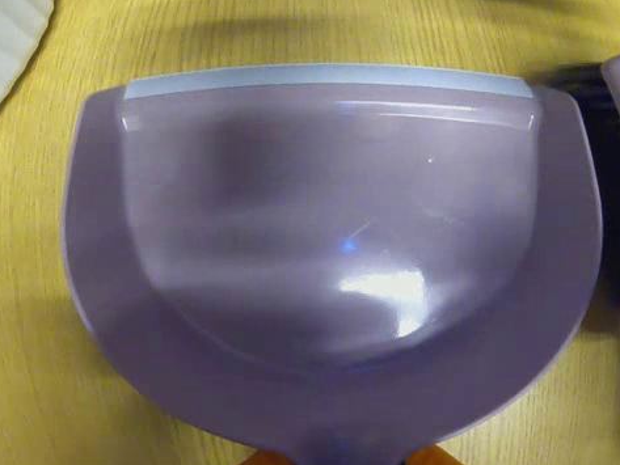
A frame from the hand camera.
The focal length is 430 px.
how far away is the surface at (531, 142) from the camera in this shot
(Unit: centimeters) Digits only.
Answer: 16.0
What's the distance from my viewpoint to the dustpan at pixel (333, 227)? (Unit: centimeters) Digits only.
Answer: 16.6
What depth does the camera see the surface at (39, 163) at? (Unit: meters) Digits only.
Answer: 0.188
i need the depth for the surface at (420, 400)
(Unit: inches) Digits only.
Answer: 5.0
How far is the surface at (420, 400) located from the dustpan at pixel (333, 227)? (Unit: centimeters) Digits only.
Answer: 8.2
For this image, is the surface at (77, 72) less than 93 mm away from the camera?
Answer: No
